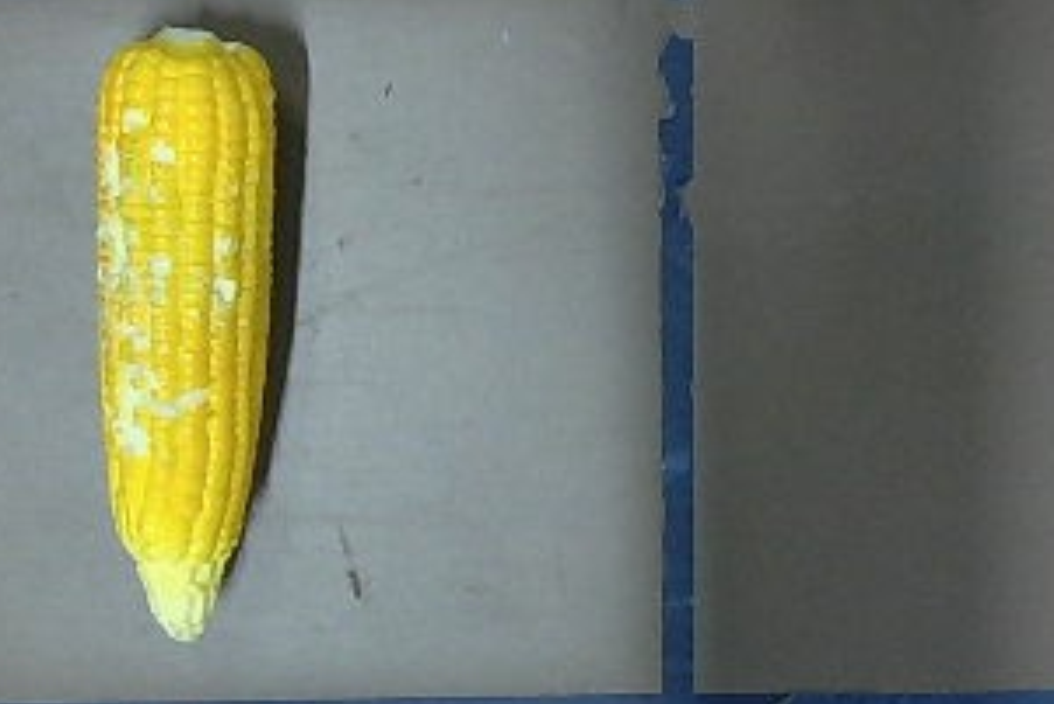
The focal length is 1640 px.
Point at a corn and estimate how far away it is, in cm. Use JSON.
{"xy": [183, 110], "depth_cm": 44.1}
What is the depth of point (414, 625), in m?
0.51
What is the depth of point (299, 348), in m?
0.49
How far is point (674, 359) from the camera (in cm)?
49.5
